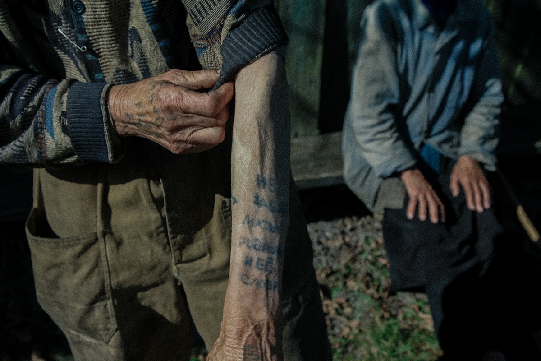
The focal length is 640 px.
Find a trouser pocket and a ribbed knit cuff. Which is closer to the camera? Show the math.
Trouser pocket: pixel (71, 279), depth: about 84.6 cm
Ribbed knit cuff: pixel (251, 42), depth: about 70.9 cm
Depths: 70.9 < 84.6
Answer: ribbed knit cuff
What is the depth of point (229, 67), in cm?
70.8
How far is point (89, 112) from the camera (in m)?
0.738
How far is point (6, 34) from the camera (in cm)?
74.1
